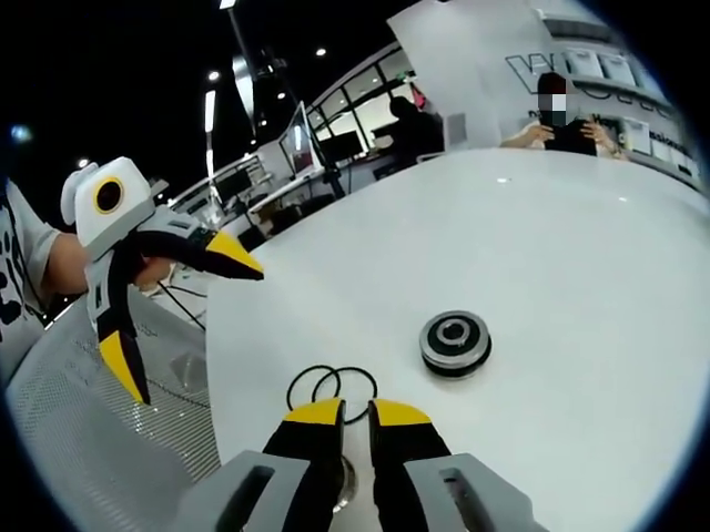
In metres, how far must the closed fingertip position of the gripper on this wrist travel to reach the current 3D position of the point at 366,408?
0.014

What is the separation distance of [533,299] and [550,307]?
0.63 inches

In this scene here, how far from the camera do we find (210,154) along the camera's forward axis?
2786 mm

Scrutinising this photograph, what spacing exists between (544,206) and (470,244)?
13.9 centimetres

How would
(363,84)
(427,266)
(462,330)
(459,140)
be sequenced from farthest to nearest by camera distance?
(363,84) > (459,140) > (427,266) > (462,330)

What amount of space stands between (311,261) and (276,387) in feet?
0.702

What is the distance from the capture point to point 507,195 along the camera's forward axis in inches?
11.22

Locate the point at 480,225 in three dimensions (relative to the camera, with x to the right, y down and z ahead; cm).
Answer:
(14.6, -6.7, 24.6)

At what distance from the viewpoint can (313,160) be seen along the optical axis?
0.620m

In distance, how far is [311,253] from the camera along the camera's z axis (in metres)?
0.373

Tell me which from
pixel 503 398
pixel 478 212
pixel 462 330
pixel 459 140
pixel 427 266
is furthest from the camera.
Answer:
pixel 459 140

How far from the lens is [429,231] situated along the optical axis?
0.280 m

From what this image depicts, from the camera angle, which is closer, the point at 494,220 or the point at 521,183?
the point at 494,220

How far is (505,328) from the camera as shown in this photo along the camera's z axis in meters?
0.130

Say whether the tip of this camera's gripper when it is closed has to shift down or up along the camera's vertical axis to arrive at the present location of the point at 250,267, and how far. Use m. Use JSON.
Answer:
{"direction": "up", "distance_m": 0.071}

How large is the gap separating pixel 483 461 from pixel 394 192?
515mm

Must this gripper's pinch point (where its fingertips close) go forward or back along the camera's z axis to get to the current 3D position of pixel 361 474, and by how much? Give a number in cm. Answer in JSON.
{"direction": "back", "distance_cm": 3.4}

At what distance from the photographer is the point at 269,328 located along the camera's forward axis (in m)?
0.238

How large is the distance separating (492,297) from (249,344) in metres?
0.235

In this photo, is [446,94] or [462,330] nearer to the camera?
[462,330]

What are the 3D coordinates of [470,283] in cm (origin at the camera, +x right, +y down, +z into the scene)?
(9.3, 0.1, 17.8)

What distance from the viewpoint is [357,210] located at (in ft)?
1.582

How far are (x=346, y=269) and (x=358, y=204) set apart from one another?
292 mm

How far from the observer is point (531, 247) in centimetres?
17.8

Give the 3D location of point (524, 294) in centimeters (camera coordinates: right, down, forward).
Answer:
(12.4, 0.9, 14.3)

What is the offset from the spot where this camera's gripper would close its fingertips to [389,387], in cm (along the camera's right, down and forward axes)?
(1.6, 0.3, 0.7)

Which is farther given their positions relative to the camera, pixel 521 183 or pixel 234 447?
pixel 521 183
